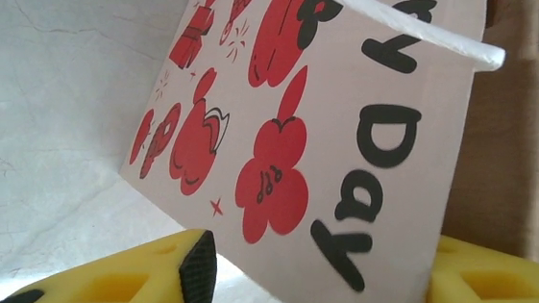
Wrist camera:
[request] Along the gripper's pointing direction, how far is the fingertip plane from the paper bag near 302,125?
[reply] Approx. 0.03 m
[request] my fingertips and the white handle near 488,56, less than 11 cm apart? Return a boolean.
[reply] True
